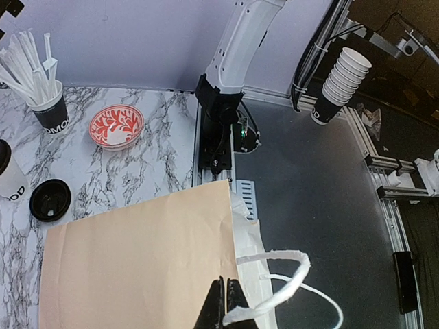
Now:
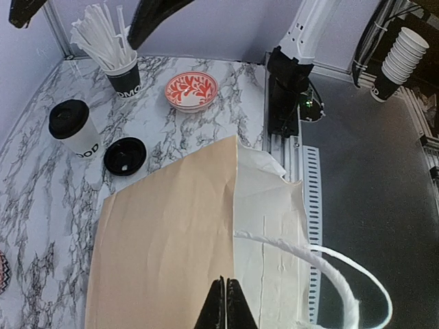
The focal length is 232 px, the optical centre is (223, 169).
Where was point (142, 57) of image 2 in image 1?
[73, 88]
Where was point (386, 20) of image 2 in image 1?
[327, 41]
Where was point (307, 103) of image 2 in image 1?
[242, 133]
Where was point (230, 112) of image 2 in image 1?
[158, 147]
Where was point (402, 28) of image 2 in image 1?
[344, 48]
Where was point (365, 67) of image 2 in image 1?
[305, 90]
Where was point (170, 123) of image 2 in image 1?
[96, 161]
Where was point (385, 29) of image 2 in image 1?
[326, 50]
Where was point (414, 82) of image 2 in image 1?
[358, 99]
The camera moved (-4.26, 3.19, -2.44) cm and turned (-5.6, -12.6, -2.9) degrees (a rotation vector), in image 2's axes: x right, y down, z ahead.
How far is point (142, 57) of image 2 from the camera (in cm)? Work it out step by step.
Match in image 1: (73, 88)
Lens distortion: too large to triangulate
Estimated depth ≈ 61.2 cm
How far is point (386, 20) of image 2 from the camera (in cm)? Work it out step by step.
Match in image 1: (327, 41)
Lens distortion: too large to triangulate
Estimated depth ≈ 42.5 cm
